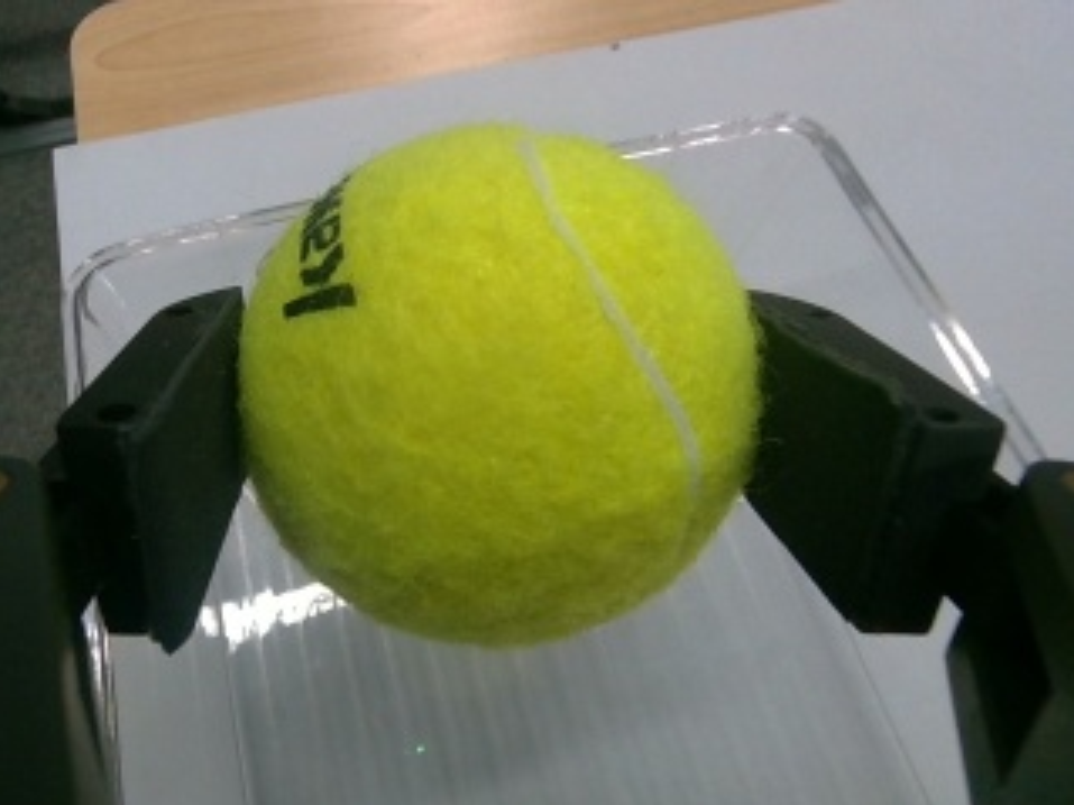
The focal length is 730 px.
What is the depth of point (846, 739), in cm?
16.9
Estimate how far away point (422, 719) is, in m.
0.170
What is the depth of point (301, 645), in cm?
17.6
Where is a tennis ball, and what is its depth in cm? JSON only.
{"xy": [496, 375], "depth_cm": 7.7}
